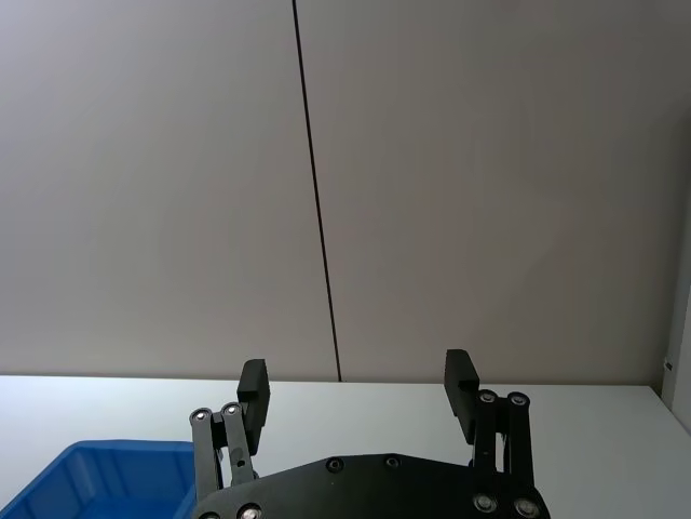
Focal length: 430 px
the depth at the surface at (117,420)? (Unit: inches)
23.9 in
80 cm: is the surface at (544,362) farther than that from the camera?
Nope
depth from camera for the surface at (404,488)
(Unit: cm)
10.4 cm
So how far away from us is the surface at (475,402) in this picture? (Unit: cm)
15.0 cm
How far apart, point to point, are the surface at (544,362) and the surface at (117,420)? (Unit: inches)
24.0 in
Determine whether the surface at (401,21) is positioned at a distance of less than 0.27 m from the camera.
Nope
